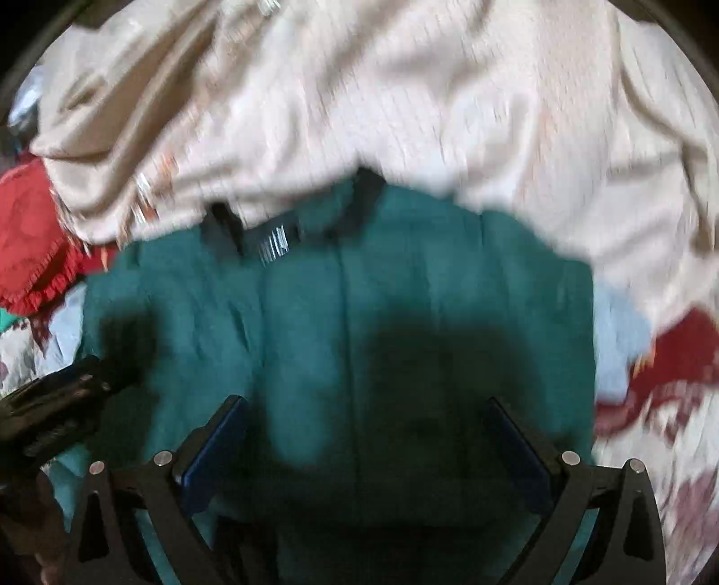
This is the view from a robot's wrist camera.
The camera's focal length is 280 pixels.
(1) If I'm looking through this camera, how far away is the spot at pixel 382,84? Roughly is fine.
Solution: Approximately 20 cm.
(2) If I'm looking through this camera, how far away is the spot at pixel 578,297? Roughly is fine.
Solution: Approximately 17 cm.
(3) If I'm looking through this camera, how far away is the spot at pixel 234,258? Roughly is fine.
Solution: Approximately 21 cm.
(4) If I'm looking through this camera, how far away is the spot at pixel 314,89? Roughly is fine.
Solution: Approximately 21 cm.
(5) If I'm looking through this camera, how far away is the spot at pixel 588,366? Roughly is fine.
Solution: Approximately 14 cm.
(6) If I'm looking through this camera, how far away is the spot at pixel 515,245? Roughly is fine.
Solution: Approximately 19 cm.
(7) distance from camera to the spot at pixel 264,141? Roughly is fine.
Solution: The depth is 23 cm.
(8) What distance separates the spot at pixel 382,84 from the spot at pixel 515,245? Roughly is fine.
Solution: The distance is about 20 cm.
